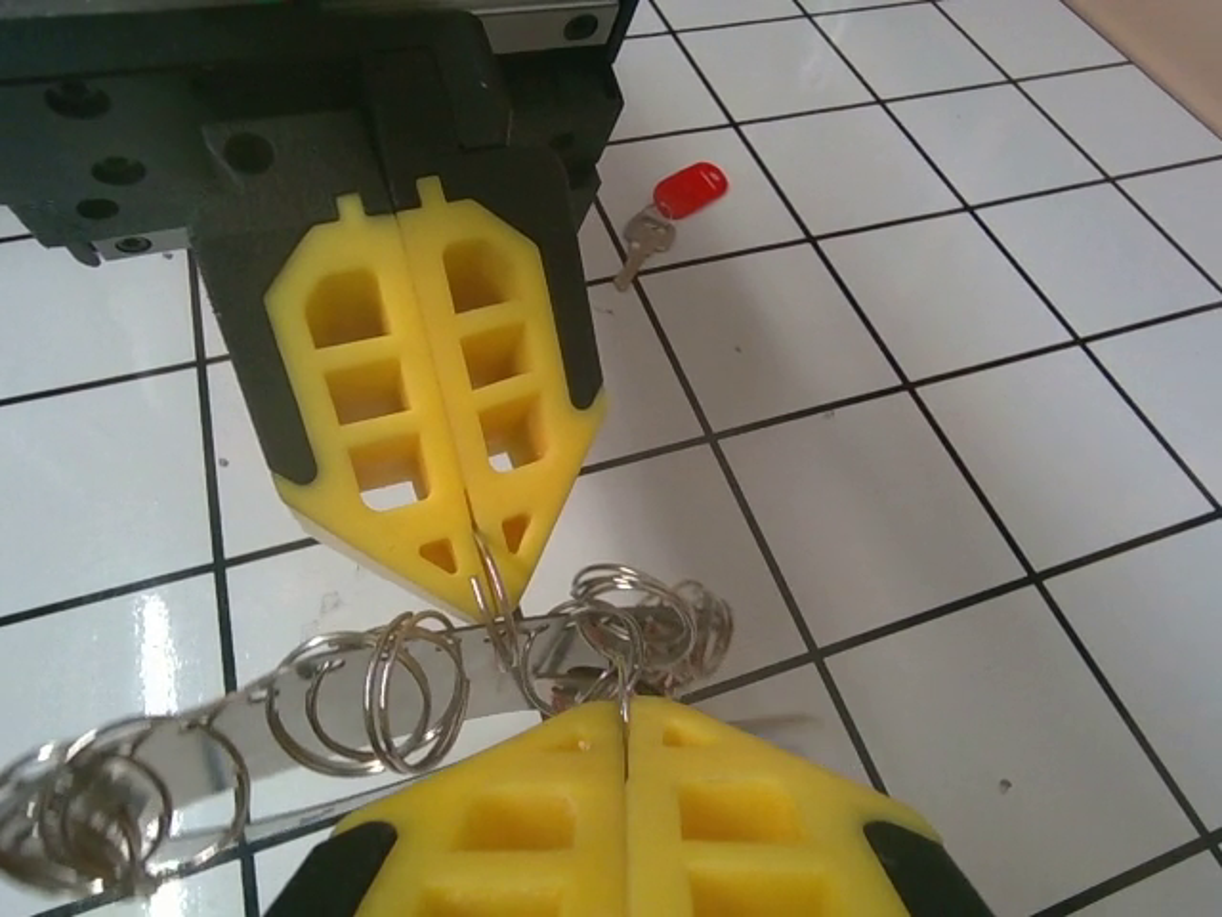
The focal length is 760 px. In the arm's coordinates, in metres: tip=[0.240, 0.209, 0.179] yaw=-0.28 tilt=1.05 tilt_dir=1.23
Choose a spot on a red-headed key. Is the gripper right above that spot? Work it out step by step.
Red-headed key: pixel (673, 203)
Going straight down, the gripper lands at: (566, 877)
Gap right in the image ≈ 0.046 m
Gap up in the image ≈ 0.309 m
Image right, in the arm's axes = (cos(yaw), sin(yaw)) = (cos(-0.28), sin(-0.28)) = (0.961, -0.276)
Image up, in the arm's axes = (-sin(yaw), cos(yaw)) = (0.276, 0.961)
Move = gap right · image right + gap up · image up = 0.046 · (0.961, -0.276) + 0.309 · (0.276, 0.961) = (0.129, 0.284) m
Goal = tip + move = (0.240, 0.209) + (0.129, 0.284) = (0.369, 0.493) m
Distance to move = √(0.129² + 0.284²) = 0.312 m
Lined up (within 0.02 m)? 0.312 ≥ 0.02, so no
